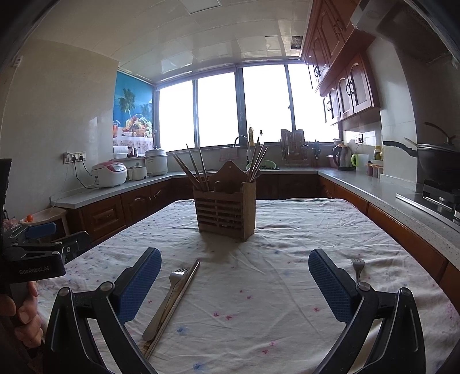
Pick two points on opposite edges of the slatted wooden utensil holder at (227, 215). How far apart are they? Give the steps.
True span ≈ 15.4 cm
Opposite edges: (197, 215), (255, 210)
Span in the image = sqrt((255 - 197)^2 + (215 - 210)^2) = 58 px
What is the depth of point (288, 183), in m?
1.507
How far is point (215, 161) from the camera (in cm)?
219.7
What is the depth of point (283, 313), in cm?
18.9
